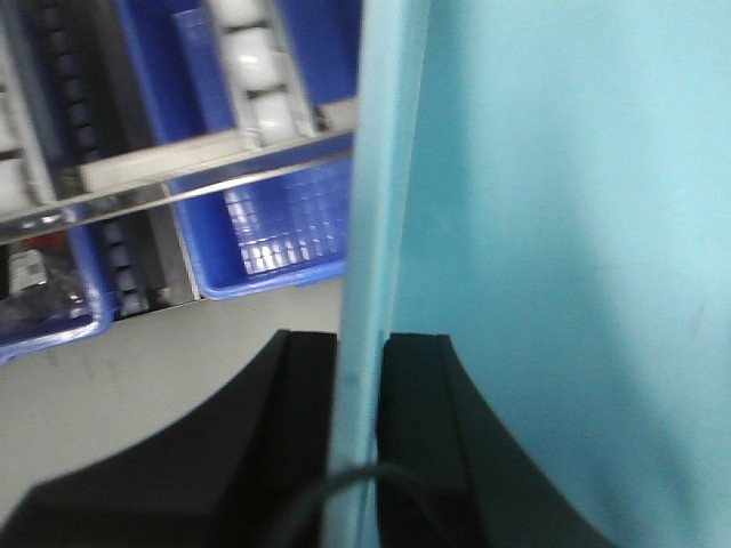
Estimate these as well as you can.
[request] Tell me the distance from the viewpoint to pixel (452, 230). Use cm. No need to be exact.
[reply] Roughly 18 centimetres from the viewpoint.
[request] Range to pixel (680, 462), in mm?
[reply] Estimated at 184 millimetres.
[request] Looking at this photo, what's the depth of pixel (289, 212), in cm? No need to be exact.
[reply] It's roughly 87 centimetres from the lens.
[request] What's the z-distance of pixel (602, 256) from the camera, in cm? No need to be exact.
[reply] About 18 centimetres from the camera.
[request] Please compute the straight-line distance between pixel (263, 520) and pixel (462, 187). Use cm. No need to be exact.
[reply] I'd say 13 centimetres.
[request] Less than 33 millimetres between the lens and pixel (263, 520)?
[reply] No.
